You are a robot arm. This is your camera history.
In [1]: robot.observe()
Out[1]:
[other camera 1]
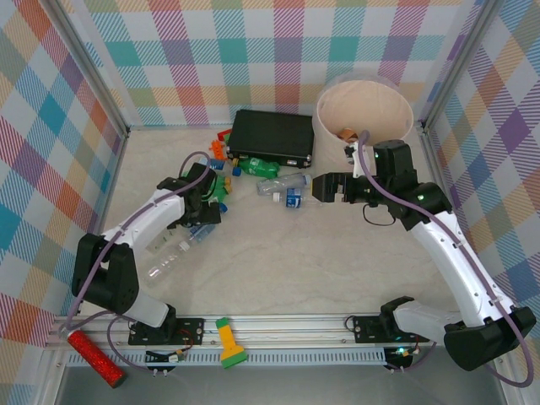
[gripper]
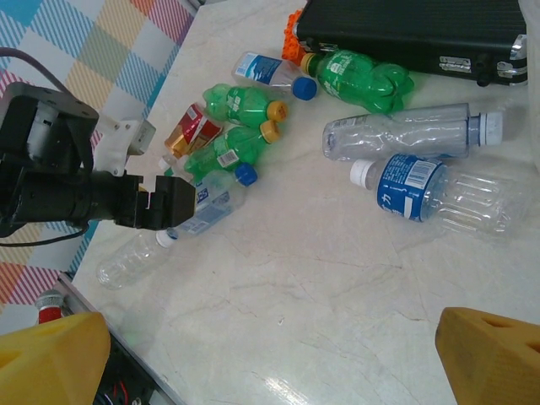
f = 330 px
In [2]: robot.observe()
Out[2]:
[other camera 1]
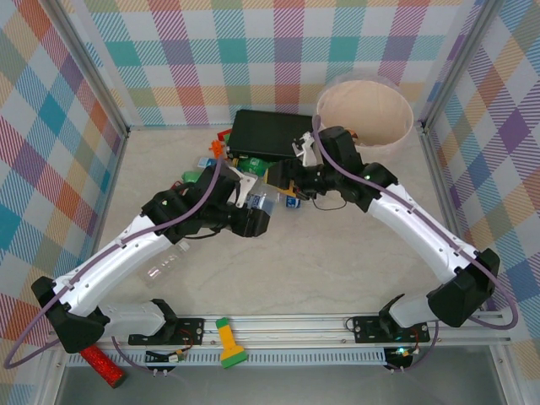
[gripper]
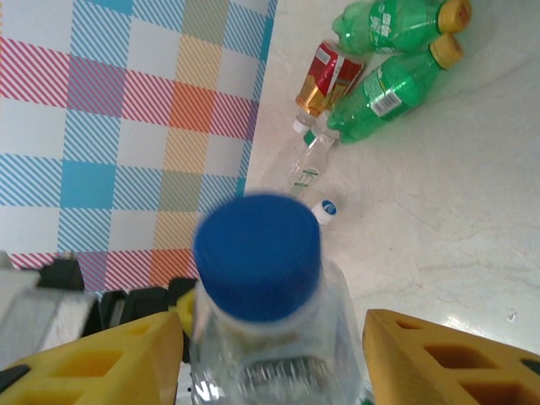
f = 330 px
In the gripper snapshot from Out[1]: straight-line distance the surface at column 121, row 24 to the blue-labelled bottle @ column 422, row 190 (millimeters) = 728
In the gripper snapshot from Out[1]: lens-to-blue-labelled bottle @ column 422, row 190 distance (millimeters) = 306
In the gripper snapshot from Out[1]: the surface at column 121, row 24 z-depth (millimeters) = 721
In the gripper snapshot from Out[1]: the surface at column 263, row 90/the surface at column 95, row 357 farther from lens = surface at column 263, row 90
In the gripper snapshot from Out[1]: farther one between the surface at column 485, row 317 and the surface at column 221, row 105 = surface at column 221, row 105
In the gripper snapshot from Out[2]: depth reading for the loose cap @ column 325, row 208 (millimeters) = 448
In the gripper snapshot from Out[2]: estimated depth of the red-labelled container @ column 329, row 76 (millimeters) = 437
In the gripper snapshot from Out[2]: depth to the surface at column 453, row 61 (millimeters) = 321
